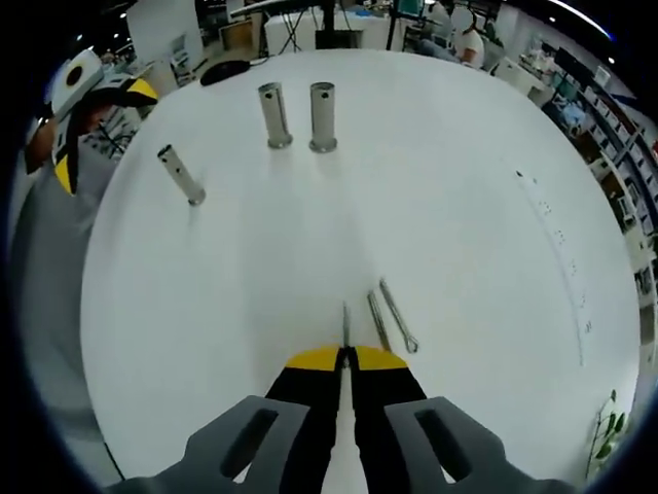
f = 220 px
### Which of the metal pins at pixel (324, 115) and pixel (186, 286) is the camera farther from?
Probably the metal pins at pixel (324, 115).

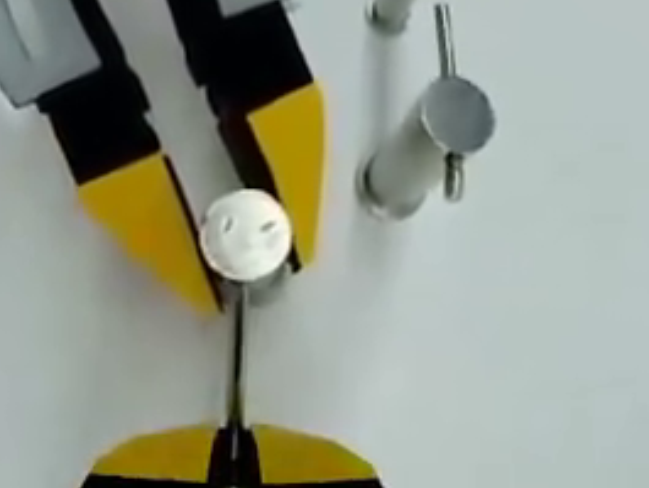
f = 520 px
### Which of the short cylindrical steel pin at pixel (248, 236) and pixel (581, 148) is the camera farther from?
Probably pixel (581, 148).

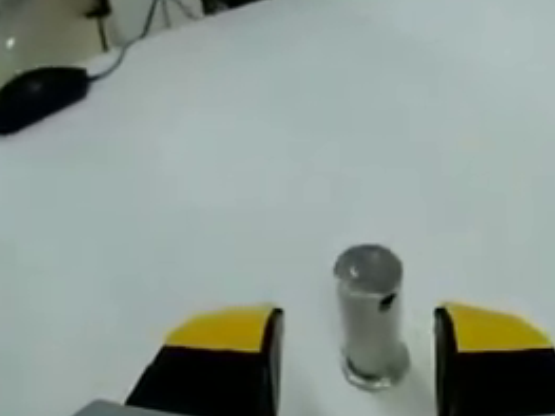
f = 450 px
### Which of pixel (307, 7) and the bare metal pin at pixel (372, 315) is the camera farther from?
Probably pixel (307, 7).

